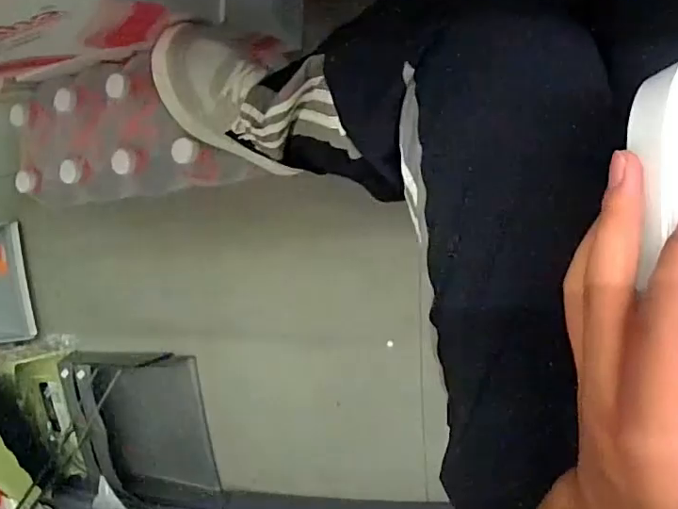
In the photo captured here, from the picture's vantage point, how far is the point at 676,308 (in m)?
0.169

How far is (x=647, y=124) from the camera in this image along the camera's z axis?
0.616 feet

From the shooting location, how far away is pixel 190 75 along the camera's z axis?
1.998 ft

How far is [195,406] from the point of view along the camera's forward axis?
1094 millimetres

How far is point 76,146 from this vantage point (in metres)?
0.708

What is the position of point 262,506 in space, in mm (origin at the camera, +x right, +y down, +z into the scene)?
(-180, 481, 1072)

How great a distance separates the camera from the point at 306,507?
1.050 metres

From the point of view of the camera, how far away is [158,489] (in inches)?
44.79

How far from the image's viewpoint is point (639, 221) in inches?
7.31

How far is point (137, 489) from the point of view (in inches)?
44.77
